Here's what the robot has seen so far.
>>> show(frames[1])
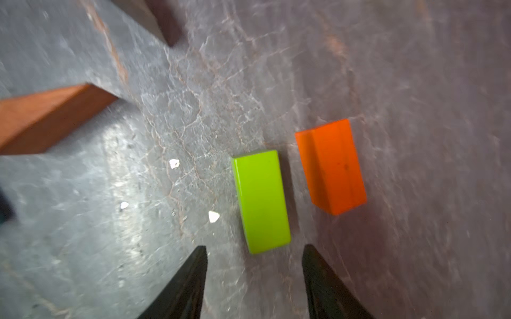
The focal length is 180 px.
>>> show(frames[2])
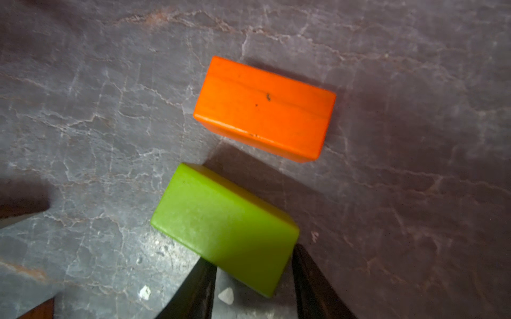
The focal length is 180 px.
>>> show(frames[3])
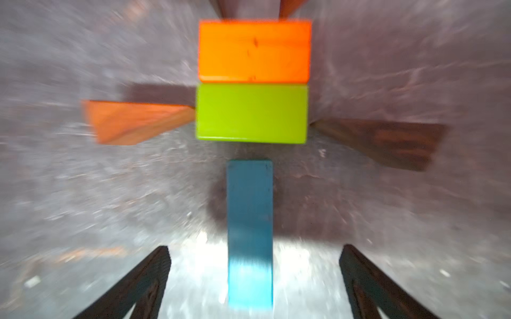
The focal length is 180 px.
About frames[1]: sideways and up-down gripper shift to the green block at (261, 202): right by 1 cm; up by 1 cm
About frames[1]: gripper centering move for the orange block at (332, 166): right by 5 cm; up by 3 cm
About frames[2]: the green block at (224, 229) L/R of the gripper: left
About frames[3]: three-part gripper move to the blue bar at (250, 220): left by 0 cm; up by 0 cm; forward by 2 cm
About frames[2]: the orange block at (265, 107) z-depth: 8 cm
